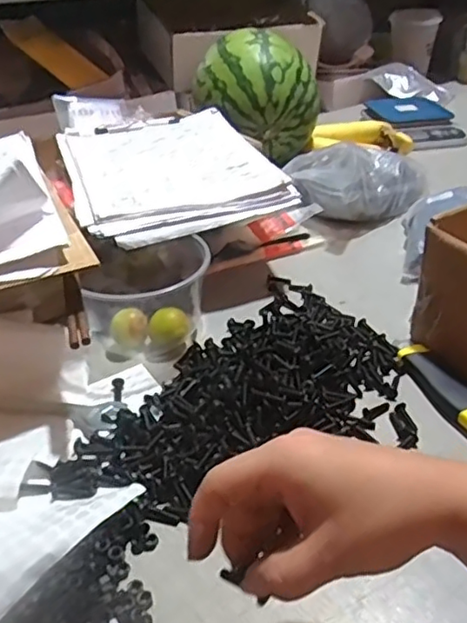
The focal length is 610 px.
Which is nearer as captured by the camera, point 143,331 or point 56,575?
point 56,575

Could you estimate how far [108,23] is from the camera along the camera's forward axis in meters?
1.14

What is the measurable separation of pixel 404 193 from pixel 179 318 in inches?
15.90

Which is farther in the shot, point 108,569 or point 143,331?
point 143,331

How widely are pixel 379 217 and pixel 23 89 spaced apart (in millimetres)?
582

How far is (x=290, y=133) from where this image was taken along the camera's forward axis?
887 mm

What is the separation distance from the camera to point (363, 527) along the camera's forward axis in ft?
0.90

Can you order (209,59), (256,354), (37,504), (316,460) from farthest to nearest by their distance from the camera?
(209,59), (256,354), (37,504), (316,460)

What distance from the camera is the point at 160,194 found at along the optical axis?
0.65m

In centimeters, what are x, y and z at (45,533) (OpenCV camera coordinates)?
(-12.2, 14.6, 42.2)

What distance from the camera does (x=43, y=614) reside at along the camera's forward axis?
38.8 cm

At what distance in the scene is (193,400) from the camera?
1.703 feet

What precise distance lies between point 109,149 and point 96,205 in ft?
0.54

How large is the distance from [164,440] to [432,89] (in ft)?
3.56

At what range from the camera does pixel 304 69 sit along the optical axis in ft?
2.81

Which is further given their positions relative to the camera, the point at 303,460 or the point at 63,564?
the point at 63,564

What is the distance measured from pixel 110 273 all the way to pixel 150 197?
0.291 feet

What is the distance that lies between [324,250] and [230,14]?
0.63 meters

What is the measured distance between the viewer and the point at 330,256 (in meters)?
0.75

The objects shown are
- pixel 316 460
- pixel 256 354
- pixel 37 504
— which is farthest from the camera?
pixel 256 354

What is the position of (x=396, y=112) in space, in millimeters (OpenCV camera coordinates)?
(302, -369, 1105)

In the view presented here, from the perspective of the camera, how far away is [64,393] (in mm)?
561

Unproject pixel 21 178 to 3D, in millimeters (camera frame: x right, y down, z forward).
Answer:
(-163, -104, 490)
